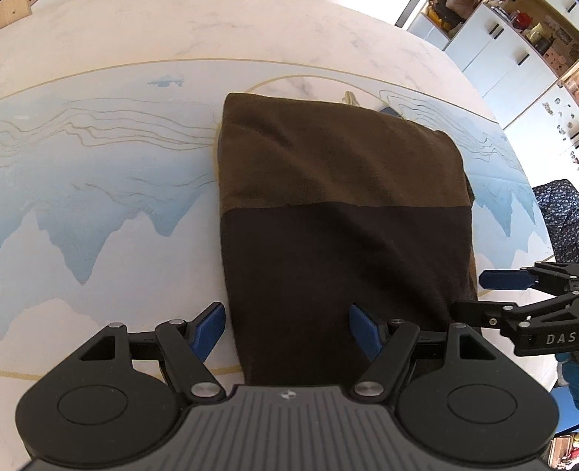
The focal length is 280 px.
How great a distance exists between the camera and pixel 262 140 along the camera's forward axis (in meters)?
0.15

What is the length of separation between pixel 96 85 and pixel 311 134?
181 millimetres

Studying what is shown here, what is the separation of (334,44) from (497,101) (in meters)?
1.99

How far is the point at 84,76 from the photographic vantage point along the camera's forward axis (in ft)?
0.53

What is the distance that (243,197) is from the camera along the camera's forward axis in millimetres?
146

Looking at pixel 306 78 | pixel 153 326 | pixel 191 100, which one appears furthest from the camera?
pixel 306 78

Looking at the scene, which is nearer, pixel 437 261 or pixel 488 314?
pixel 488 314

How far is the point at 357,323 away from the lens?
0.12 metres

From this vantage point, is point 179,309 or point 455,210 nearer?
point 179,309

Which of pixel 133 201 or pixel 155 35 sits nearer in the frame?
pixel 133 201

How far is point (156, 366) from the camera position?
12.3cm

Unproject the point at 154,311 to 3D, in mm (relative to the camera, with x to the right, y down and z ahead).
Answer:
(-73, 41, 135)

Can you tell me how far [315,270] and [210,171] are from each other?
0.310 feet

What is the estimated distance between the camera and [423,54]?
1.211 ft

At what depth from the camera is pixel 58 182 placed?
0.14 metres

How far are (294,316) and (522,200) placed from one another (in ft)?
1.28

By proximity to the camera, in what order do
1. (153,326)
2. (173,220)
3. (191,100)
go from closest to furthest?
1. (153,326)
2. (173,220)
3. (191,100)

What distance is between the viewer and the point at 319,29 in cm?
28.1

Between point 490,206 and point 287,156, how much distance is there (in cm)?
25.0

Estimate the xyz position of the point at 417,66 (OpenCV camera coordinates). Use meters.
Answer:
(0.190, -0.252, 0.327)

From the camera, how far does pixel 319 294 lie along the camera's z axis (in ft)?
0.46

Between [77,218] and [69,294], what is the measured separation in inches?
1.84

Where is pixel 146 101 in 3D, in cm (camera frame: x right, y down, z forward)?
(-10.9, -10.4, 17.5)
